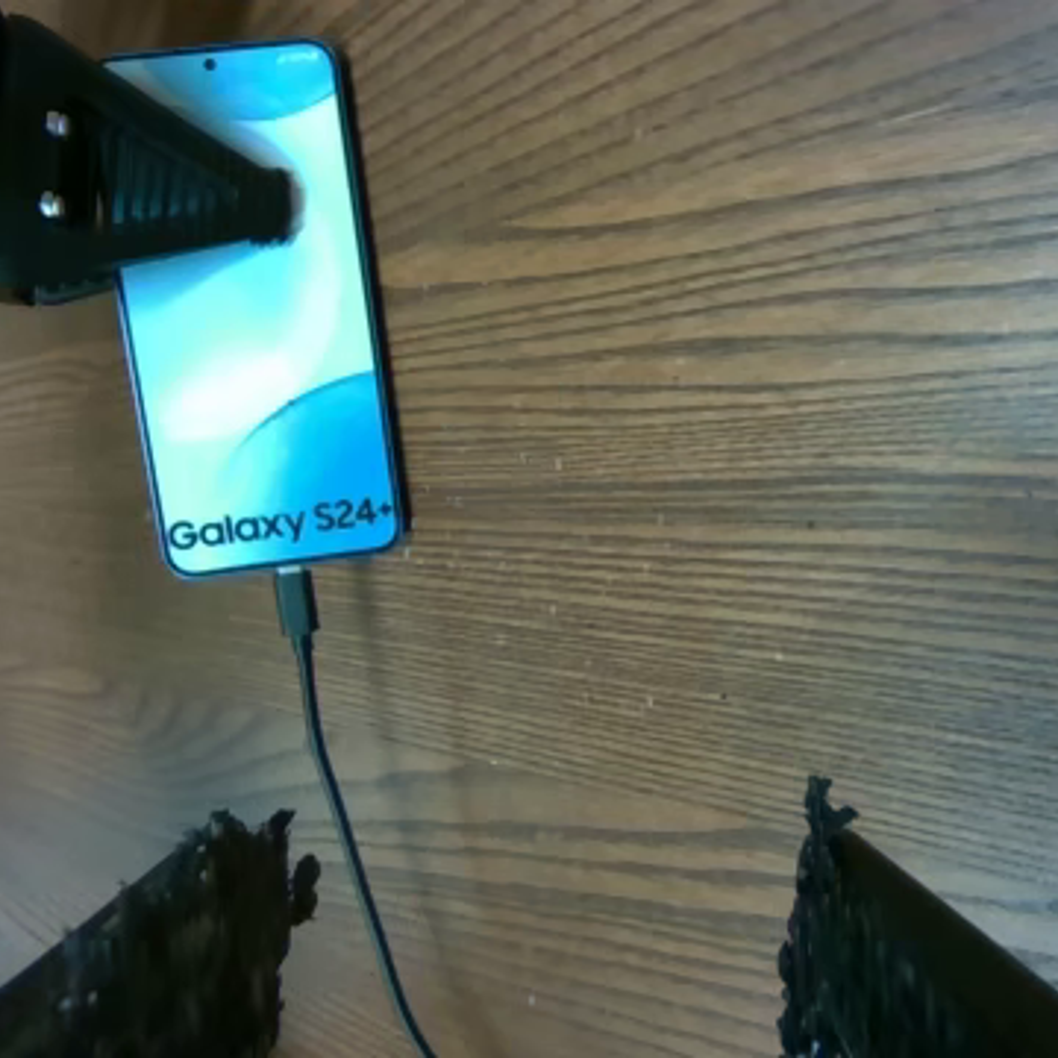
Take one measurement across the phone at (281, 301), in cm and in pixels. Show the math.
Physical size ≈ 7.8 cm
Edge pixels: (125, 321), (376, 289)
Size in the image = √((376 - 125)² + (321 - 289)²) = 253 px
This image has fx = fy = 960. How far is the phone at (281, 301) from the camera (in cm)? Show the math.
Depth = focal length × physical size / size in the image = 960 × 7.8 / 253 = 29.6 cm
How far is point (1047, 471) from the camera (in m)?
0.191
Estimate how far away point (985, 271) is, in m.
0.191
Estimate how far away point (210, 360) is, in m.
0.295
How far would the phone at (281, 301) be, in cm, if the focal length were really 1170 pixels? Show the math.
Depth = focal length × physical size / size in the image = 1170 × 7.8 / 253 = 36.1 cm
